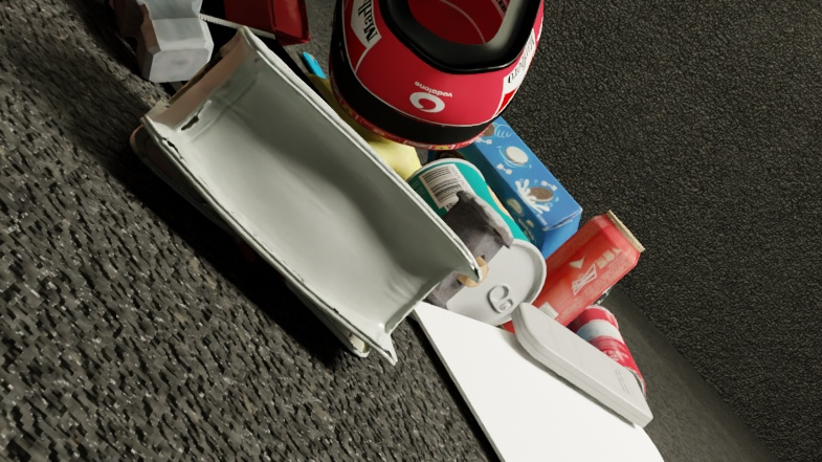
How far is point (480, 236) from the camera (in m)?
0.877
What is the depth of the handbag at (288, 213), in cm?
57.5
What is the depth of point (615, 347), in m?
1.197
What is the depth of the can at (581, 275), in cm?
100.0
